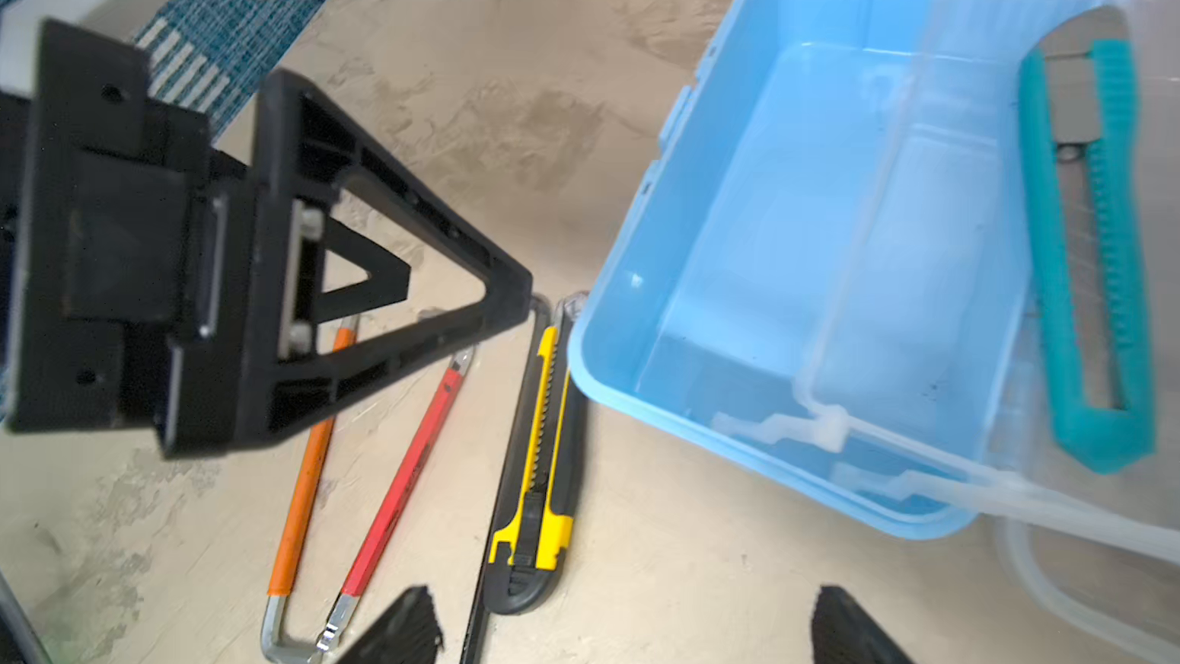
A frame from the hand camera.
Query: Looking at this photo, what's the depth of the teal utility knife?
A. 8.5 cm
B. 17.9 cm
Result: B
Query: What length does the teal utility knife have?
A. 3.8 cm
B. 7.7 cm
C. 15.5 cm
D. 1.9 cm
Result: C
